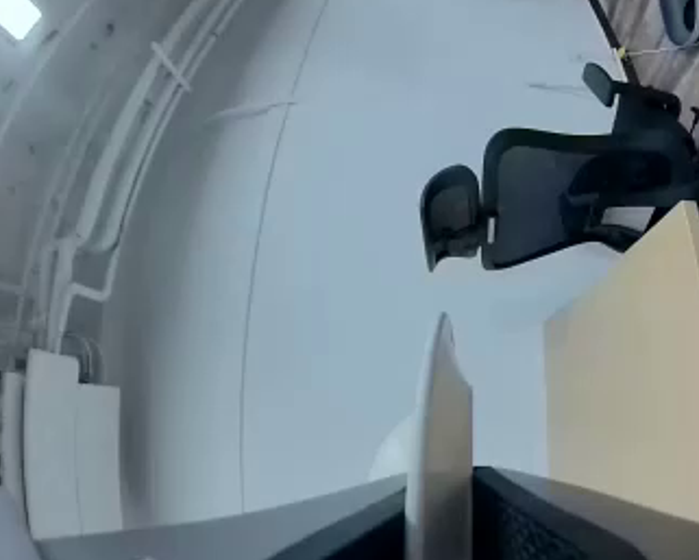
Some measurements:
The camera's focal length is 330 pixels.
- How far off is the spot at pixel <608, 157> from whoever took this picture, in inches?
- 28.0 inches
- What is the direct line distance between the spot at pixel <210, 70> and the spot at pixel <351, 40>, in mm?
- 1333 millimeters
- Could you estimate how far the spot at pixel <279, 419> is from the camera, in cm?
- 153.8 centimeters
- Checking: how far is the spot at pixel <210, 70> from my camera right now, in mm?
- 2750 millimeters
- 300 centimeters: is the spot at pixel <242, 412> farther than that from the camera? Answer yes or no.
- no
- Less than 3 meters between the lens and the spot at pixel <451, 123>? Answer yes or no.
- yes
